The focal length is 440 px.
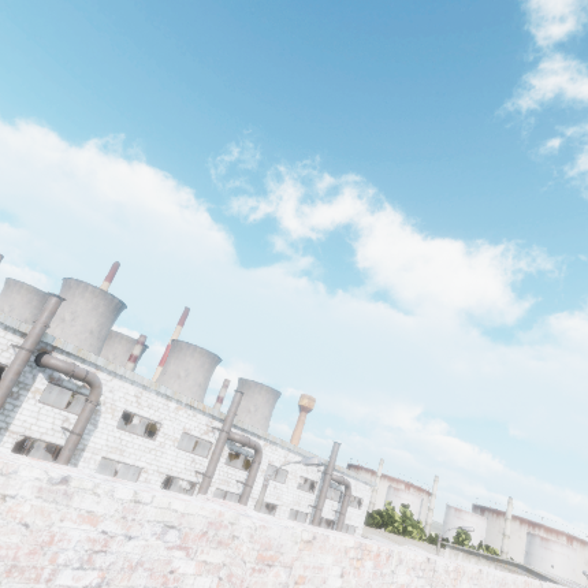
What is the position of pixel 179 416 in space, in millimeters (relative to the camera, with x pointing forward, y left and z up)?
(26591, 7031, -7474)

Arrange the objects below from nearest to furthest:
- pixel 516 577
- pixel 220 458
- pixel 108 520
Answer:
pixel 108 520 < pixel 516 577 < pixel 220 458

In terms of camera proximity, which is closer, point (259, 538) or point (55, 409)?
point (259, 538)

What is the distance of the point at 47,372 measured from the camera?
20461 millimetres

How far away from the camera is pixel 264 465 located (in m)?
32.7

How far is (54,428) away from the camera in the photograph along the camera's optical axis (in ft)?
68.2

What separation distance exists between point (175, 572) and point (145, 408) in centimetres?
2359

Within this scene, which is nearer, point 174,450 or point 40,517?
point 40,517

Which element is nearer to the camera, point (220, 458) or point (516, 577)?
point (516, 577)

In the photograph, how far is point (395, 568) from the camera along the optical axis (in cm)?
549

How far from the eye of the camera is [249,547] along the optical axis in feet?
10.5

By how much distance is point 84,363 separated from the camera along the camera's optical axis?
2185 cm

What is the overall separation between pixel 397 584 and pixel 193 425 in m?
23.7

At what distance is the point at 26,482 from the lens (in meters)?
2.18

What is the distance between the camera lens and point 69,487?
2344 mm

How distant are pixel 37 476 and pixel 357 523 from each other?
47.1 m

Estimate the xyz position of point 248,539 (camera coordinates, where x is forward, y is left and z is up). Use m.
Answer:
(3.23, 0.34, -1.79)

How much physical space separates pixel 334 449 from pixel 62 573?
125 feet

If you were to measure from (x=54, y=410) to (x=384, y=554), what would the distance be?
20195mm

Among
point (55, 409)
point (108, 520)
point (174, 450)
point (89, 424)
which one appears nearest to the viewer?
point (108, 520)

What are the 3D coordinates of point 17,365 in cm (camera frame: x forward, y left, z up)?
(1834, 1191, -309)

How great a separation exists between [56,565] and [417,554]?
205 inches

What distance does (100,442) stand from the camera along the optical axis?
74.3 feet
